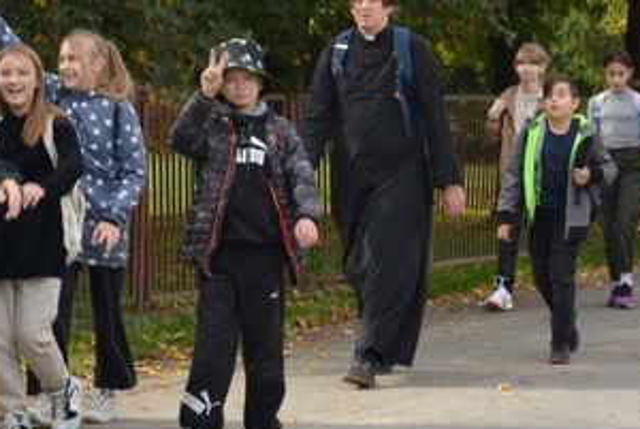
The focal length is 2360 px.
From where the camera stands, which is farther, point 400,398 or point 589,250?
point 589,250

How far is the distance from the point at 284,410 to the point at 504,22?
1136 cm

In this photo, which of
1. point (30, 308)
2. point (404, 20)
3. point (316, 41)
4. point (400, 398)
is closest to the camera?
point (30, 308)

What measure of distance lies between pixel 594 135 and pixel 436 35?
7924mm

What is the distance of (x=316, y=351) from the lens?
14000 mm

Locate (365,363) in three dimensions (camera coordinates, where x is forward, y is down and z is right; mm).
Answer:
(12116, 764, 235)

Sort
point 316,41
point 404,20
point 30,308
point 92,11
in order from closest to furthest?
point 30,308, point 92,11, point 404,20, point 316,41

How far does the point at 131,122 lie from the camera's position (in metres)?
10.5

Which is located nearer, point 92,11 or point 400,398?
point 400,398

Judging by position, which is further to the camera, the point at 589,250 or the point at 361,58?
the point at 589,250

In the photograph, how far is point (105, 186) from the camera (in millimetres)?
10552

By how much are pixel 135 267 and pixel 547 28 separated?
67.4 feet

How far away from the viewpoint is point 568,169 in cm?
1349

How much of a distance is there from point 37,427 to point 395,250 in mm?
2358

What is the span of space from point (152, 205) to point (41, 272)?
5.88 m

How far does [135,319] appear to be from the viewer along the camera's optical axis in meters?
15.7

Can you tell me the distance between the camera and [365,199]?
12.2 metres

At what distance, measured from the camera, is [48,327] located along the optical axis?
990 cm

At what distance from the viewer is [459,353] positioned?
13784 mm

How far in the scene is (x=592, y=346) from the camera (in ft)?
45.7

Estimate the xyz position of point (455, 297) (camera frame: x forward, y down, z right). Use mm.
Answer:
(17797, 626, 1020)

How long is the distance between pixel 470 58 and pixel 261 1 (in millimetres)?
17396

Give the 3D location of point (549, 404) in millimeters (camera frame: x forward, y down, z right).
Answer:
(11420, 915, 1106)
